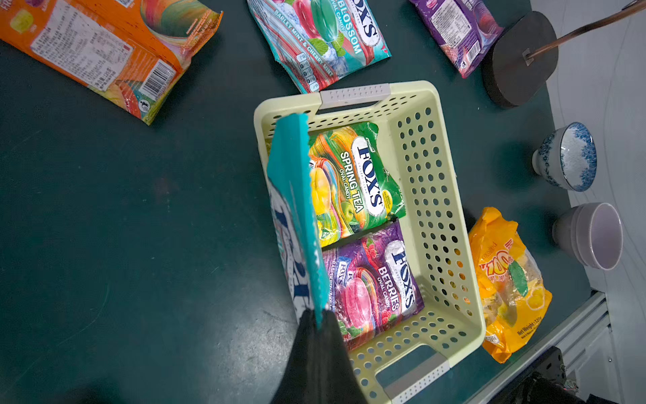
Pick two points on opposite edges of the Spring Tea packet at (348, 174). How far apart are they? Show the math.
Physical span ~ 12.1 cm
Edge pixels: (337, 128), (363, 229)
Span in pixels = sqrt((363 - 337)**2 + (229 - 128)**2) = 104 px
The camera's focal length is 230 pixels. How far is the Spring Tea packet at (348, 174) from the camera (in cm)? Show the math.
Depth = focal length * physical span / span in pixels = 230 * 12.1 / 104 = 26.8 cm
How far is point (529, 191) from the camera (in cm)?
43.0
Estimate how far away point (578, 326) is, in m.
0.465
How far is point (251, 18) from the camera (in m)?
0.265
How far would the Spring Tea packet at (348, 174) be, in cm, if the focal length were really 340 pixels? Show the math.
Depth = focal length * physical span / span in pixels = 340 * 12.1 / 104 = 39.6 cm
